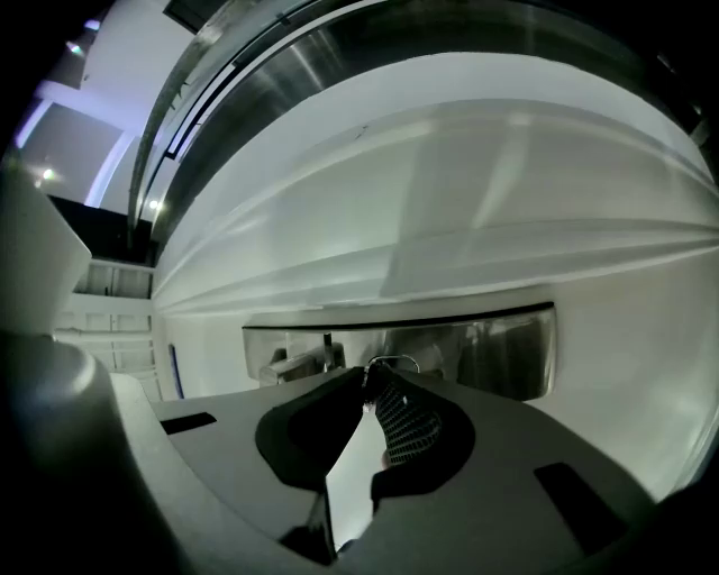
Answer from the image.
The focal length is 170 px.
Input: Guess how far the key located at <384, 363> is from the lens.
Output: Looks like 4.6 inches.
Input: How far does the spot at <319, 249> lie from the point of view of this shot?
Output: About 4.6 inches.
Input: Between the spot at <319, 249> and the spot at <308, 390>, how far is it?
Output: approx 3.5 inches
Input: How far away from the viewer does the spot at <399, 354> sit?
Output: The spot at <399, 354> sits about 4.5 inches away.
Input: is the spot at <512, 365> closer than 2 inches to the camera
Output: No
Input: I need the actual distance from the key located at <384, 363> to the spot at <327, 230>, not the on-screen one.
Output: Around 4.1 inches.
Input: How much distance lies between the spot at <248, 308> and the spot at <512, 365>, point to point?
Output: They're about 8.9 inches apart.
